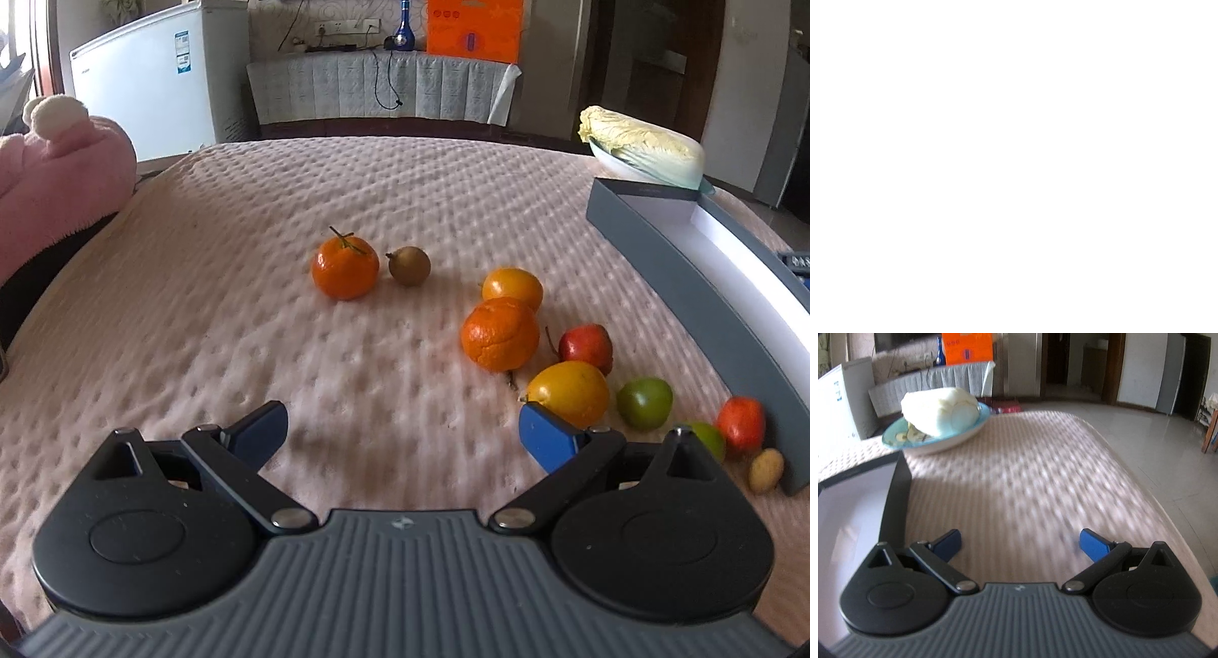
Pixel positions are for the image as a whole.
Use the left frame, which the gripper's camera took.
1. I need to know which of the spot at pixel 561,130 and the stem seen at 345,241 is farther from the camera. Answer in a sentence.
The spot at pixel 561,130 is further away.
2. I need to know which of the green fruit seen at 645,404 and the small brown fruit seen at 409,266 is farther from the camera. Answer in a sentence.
The small brown fruit is further away.
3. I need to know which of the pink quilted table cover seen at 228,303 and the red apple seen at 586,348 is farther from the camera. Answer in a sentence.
The pink quilted table cover is further away.
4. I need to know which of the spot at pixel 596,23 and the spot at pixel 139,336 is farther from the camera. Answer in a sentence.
The spot at pixel 596,23 is further away.
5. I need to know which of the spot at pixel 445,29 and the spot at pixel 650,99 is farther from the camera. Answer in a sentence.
The spot at pixel 650,99 is further away.
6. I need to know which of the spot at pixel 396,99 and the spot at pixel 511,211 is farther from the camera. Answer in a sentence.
The spot at pixel 396,99 is further away.
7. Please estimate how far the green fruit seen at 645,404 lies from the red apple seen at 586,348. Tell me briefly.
Best guess: 41 millimeters.
